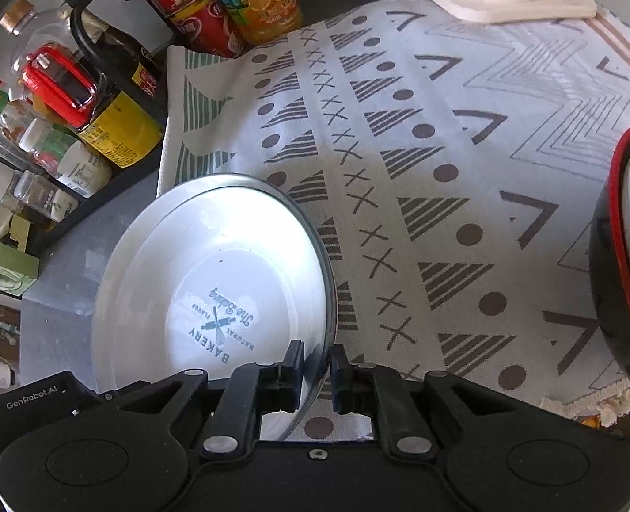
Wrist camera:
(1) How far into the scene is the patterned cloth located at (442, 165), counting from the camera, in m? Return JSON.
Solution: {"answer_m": 0.207}
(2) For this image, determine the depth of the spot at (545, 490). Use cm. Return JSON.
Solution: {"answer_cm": 3.4}
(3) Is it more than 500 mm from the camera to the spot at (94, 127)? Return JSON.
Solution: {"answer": false}
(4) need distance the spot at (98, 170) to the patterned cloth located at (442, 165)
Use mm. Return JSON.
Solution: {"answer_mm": 366}
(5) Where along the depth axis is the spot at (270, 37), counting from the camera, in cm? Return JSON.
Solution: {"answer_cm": 31.9}
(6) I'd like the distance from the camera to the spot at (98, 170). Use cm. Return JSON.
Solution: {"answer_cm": 32.3}
